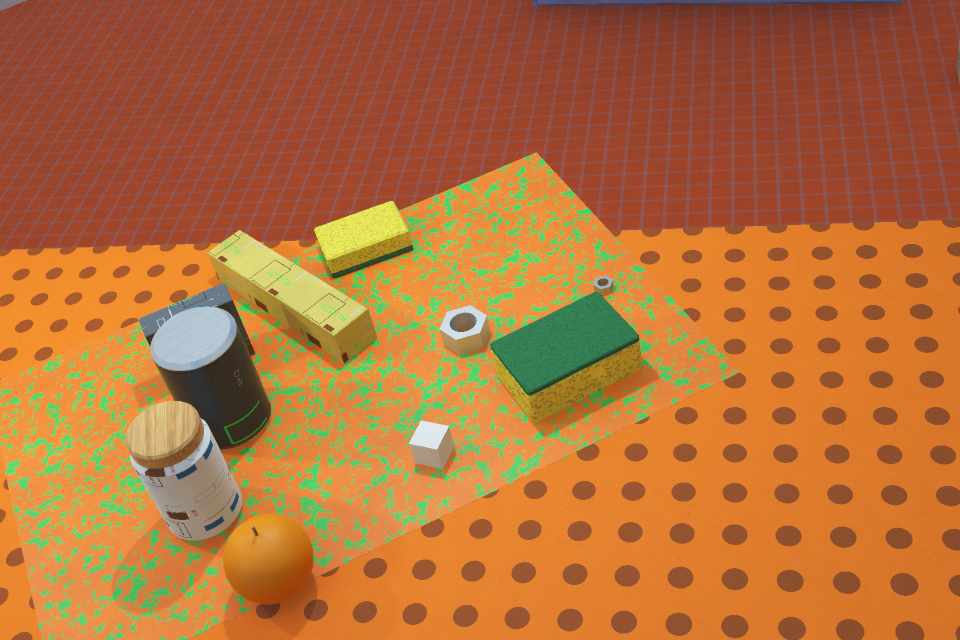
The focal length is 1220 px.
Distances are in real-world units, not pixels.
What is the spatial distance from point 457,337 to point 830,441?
0.33m

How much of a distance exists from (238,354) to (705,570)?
1.363 ft

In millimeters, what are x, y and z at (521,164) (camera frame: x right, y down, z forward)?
(44, -164, 1282)

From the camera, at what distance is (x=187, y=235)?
2.58m

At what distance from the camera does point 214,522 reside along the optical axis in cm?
97.9

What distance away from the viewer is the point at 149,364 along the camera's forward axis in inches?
45.53

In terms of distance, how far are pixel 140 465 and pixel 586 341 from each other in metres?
0.37

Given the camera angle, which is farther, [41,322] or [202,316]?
[41,322]

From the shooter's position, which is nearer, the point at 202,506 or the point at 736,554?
the point at 736,554

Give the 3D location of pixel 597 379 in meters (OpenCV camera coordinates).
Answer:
(0.099, 0.050, 1.025)

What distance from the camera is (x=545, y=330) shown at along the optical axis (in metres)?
1.04

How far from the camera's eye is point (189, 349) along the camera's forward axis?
1.00 meters

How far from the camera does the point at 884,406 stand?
975 millimetres

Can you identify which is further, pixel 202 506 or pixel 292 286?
pixel 292 286

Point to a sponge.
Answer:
[363, 239]

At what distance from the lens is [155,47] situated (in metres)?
3.19

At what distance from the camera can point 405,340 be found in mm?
1121

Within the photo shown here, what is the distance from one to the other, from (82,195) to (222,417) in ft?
6.20

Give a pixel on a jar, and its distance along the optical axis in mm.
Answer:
(183, 470), 931 mm
